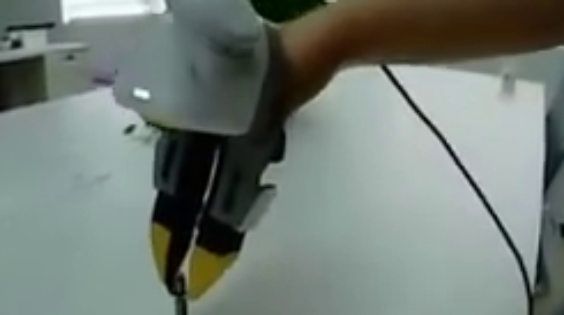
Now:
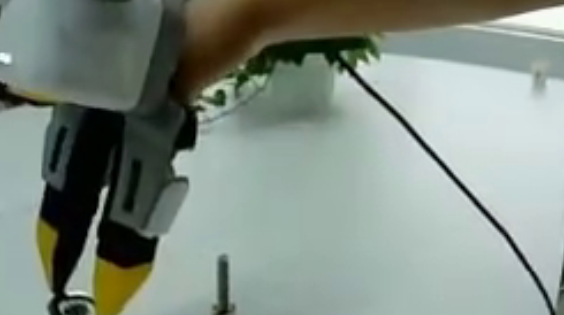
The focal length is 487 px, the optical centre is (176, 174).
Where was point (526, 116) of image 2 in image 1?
[494, 118]
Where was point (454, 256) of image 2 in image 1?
[425, 263]
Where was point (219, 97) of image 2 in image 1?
hidden
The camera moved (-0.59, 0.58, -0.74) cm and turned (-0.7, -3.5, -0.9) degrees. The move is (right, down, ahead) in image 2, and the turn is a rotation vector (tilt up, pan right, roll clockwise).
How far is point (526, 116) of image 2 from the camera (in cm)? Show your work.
Match in image 1: (494, 118)
Lens distortion: too large to triangulate
Depth ≈ 94.9 cm
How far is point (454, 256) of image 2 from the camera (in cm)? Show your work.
Match in image 1: (425, 263)
Lens distortion: too large to triangulate
Depth ≈ 42.5 cm
